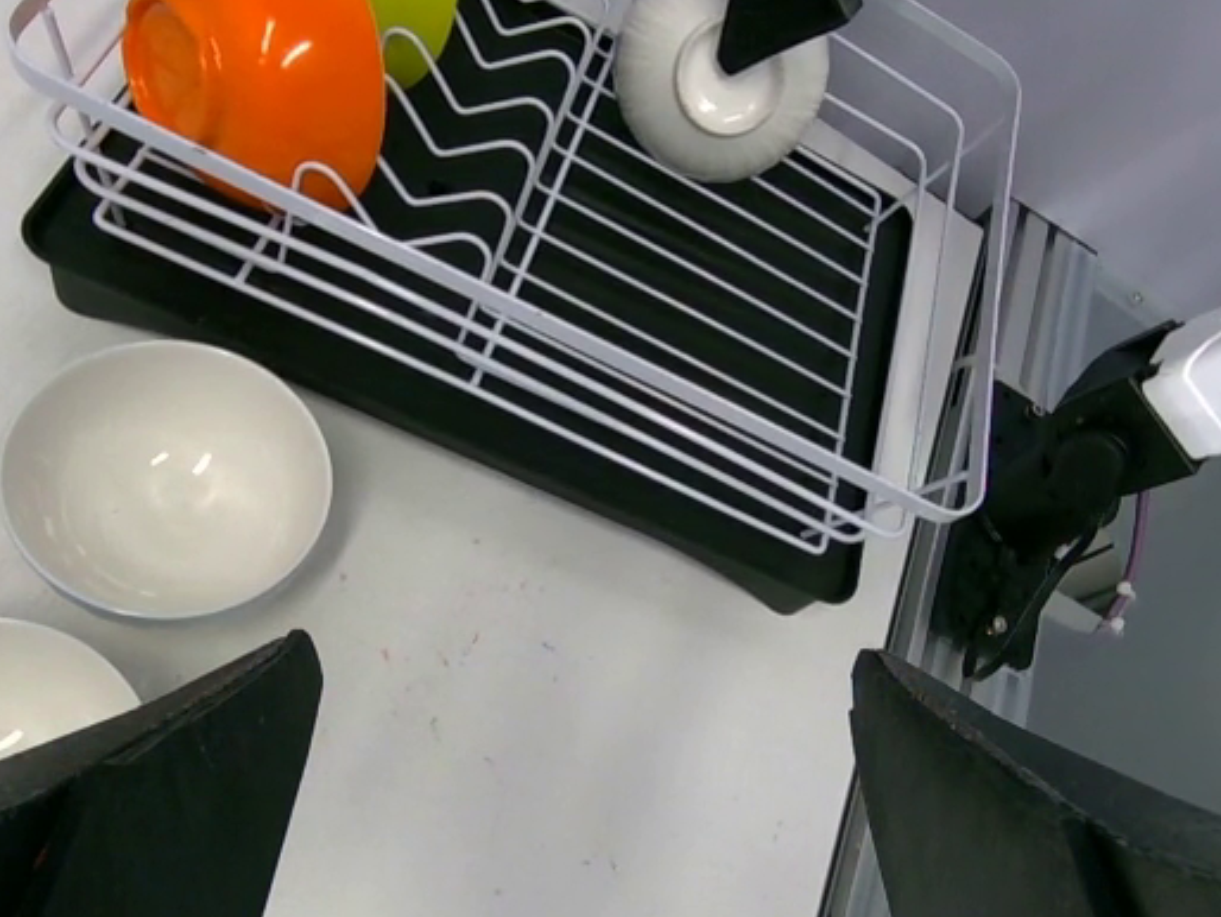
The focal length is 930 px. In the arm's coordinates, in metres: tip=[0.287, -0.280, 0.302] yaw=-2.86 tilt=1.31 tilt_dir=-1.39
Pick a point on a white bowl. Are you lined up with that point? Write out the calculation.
White bowl: pixel (165, 471)
Where the gripper would land, going straight down: (369, 844)
Error right in the picture ≈ -0.106 m
Error up in the picture ≈ 0.142 m
Picture right, in the arm's axes = (cos(yaw), sin(yaw)) = (cos(-2.86), sin(-2.86)) = (-0.961, -0.278)
Picture up, in the arm's axes = (-sin(yaw), cos(yaw)) = (0.278, -0.961)
Move = error right × picture right + error up × picture up = -0.106 × (-0.961, -0.278) + 0.142 × (0.278, -0.961) = (0.141, -0.107) m
Goal = tip + move = (0.287, -0.280) + (0.141, -0.107) = (0.428, -0.387) m
Distance to move = √(0.141² + (-0.107)²) = 0.177 m
Lined up (within 0.02 m)? 0.177 ≥ 0.02, so no
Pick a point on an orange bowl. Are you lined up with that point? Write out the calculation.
Orange bowl: pixel (260, 67)
Where the gripper would land, going straight down: (369, 844)
Error right in the picture ≈ -0.087 m
Error up in the picture ≈ 0.249 m
Picture right, in the arm's axes = (cos(yaw), sin(yaw)) = (cos(-2.86), sin(-2.86)) = (-0.961, -0.278)
Picture up, in the arm's axes = (-sin(yaw), cos(yaw)) = (0.278, -0.961)
Move = error right × picture right + error up × picture up = -0.087 × (-0.961, -0.278) + 0.249 × (0.278, -0.961) = (0.153, -0.215) m
Goal = tip + move = (0.287, -0.280) + (0.153, -0.215) = (0.440, -0.495) m
Distance to move = √(0.153² + (-0.215)²) = 0.264 m
Lined up (within 0.02 m)? 0.264 ≥ 0.02, so no
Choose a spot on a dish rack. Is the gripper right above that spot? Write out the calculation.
Dish rack: pixel (709, 336)
Where the gripper would land, going straight down: (369, 844)
Error right in the picture ≈ 0.139 m
Error up in the picture ≈ 0.260 m
Picture right, in the arm's axes = (cos(yaw), sin(yaw)) = (cos(-2.86), sin(-2.86)) = (-0.961, -0.278)
Picture up, in the arm's axes = (-sin(yaw), cos(yaw)) = (0.278, -0.961)
Move = error right × picture right + error up × picture up = 0.139 × (-0.961, -0.278) + 0.260 × (0.278, -0.961) = (-0.061, -0.289) m
Goal = tip + move = (0.287, -0.280) + (-0.061, -0.289) = (0.226, -0.569) m
Distance to move = √((-0.061)² + (-0.289)²) = 0.295 m
Lined up (within 0.02 m)? 0.295 ≥ 0.02, so no
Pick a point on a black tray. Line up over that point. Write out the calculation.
Black tray: pixel (108, 276)
Where the gripper would land, going straight down: (369, 844)
Error right in the picture ≈ -0.141 m
Error up in the picture ≈ 0.218 m
Picture right, in the arm's axes = (cos(yaw), sin(yaw)) = (cos(-2.86), sin(-2.86)) = (-0.961, -0.278)
Picture up, in the arm's axes = (-sin(yaw), cos(yaw)) = (0.278, -0.961)
Move = error right × picture right + error up × picture up = -0.141 × (-0.961, -0.278) + 0.218 × (0.278, -0.961) = (0.196, -0.170) m
Goal = tip + move = (0.287, -0.280) + (0.196, -0.170) = (0.483, -0.450) m
Distance to move = √(0.196² + (-0.170)²) = 0.259 m
Lined up to begin with (within 0.02 m)? 0.259 ≥ 0.02, so no
